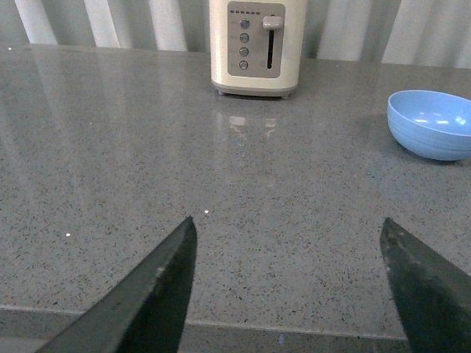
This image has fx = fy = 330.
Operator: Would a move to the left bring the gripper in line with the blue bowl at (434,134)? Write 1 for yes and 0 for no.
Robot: 0
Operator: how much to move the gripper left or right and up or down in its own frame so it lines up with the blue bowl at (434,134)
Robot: Move the gripper 7.7 inches right and 3.6 inches down.
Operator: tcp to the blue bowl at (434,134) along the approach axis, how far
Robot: I'd say 10.1 inches.
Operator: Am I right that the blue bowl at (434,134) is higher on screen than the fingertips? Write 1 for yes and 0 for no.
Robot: 1.
